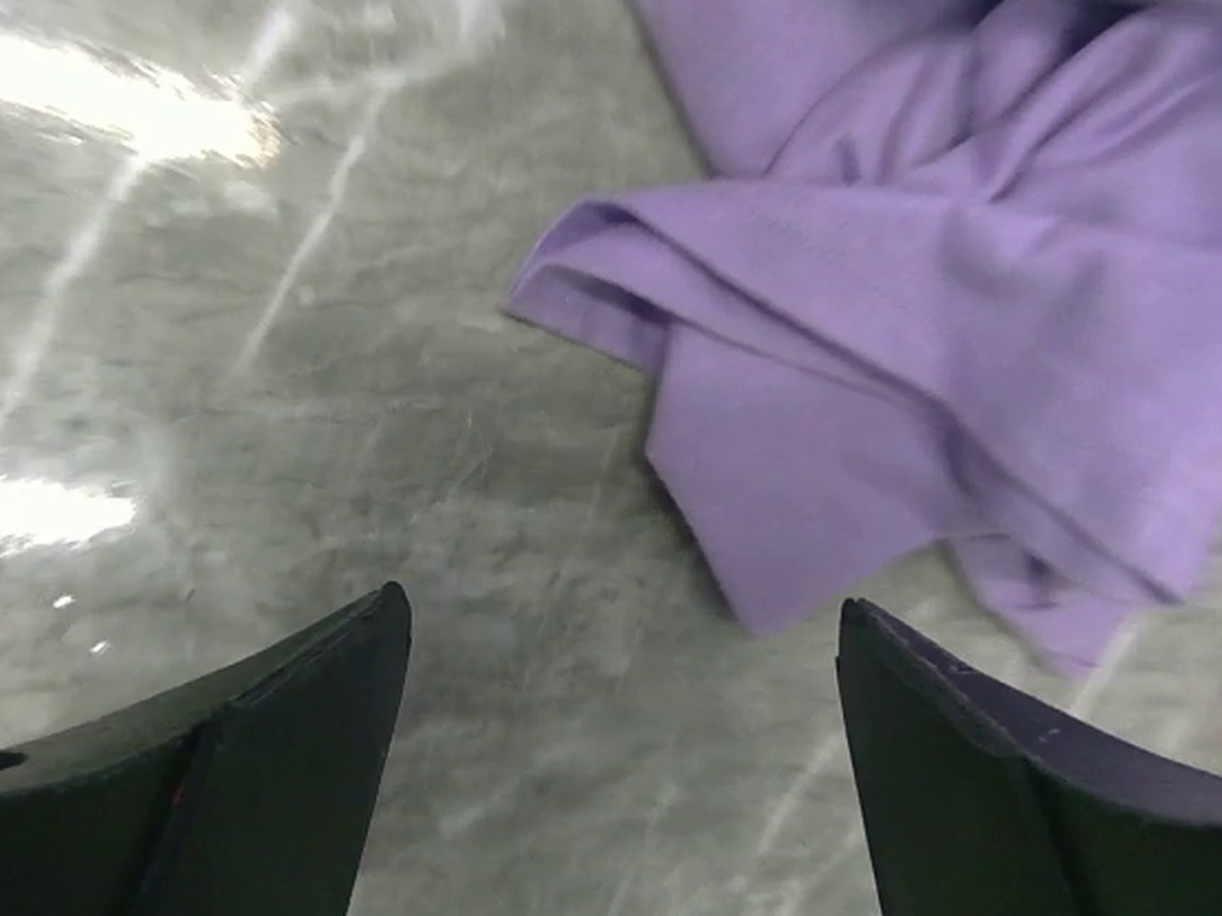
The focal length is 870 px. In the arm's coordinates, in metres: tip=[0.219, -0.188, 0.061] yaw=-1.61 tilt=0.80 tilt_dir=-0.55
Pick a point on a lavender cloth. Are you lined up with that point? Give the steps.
Lavender cloth: at (1007, 280)
Where the gripper would land if lowered straight down: (537, 554)
Error right in the image ~ 0.074 m
Error up in the image ~ 0.058 m
Image right, in the arm's axes = (cos(yaw), sin(yaw)) = (cos(-1.61), sin(-1.61)) = (-0.039, -0.999)
Image up, in the arm's axes = (-sin(yaw), cos(yaw)) = (0.999, -0.039)
Move = error right * image right + error up * image up = 0.074 * (-0.039, -0.999) + 0.058 * (0.999, -0.039) = (0.055, -0.076) m
New position = tip + move = (0.219, -0.188) + (0.055, -0.076) = (0.274, -0.264) m
Distance to move = sqrt(0.055**2 + (-0.076)**2) = 0.094 m
Lined up (within 0.02 m)? 0.094 >= 0.02, so no
